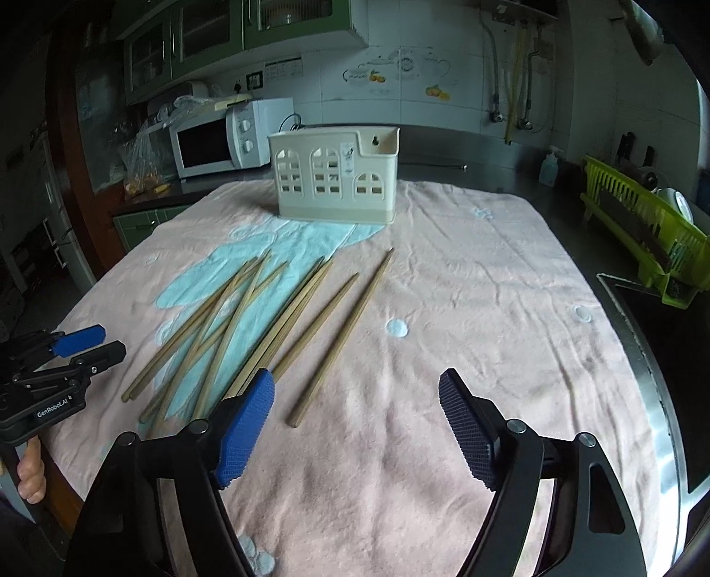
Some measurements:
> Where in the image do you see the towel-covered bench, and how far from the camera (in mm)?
<488, 274>, 295 mm
